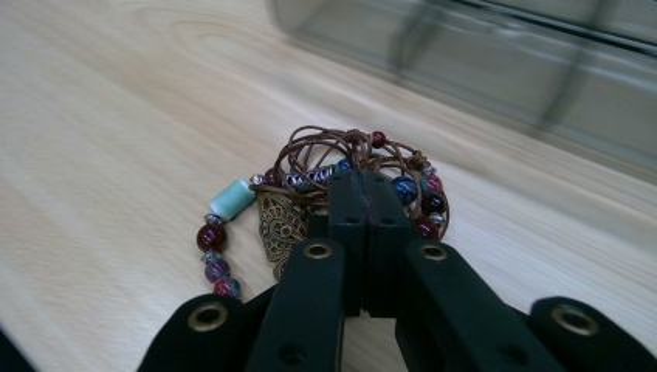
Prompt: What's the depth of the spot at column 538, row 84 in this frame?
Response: It's 13.8 cm away.

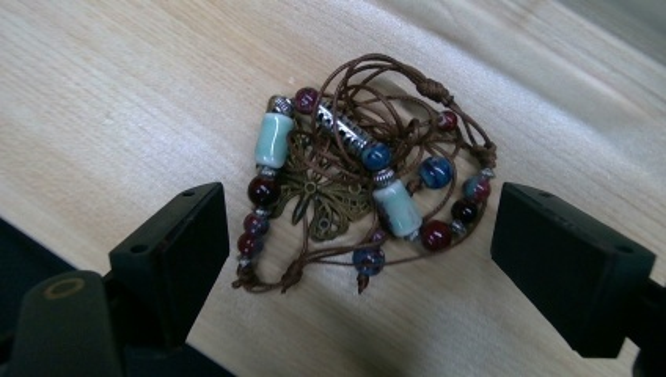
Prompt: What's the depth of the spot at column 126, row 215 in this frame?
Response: It's 11.7 cm away.

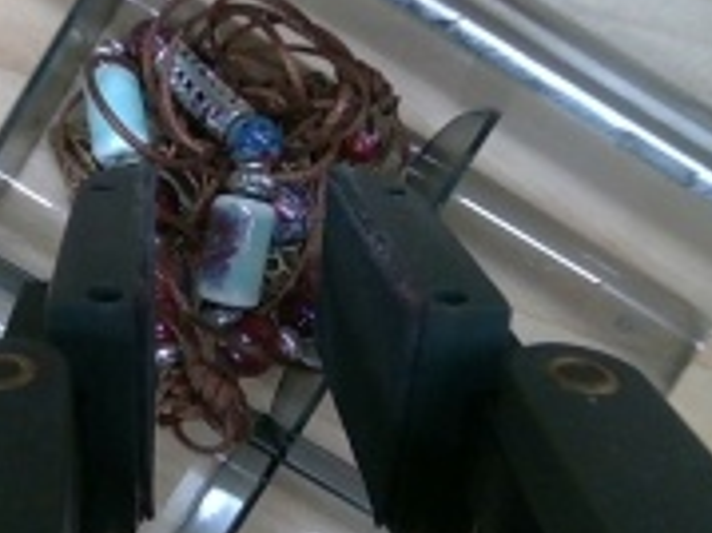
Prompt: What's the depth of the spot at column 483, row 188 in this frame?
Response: It's 15.7 cm away.

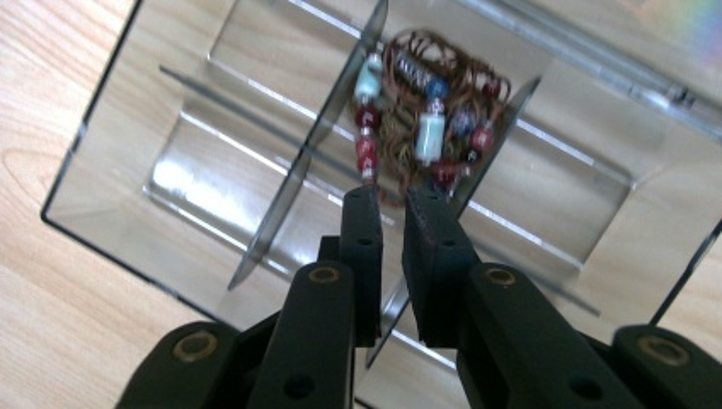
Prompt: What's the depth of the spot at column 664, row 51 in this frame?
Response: It's 14.3 cm away.

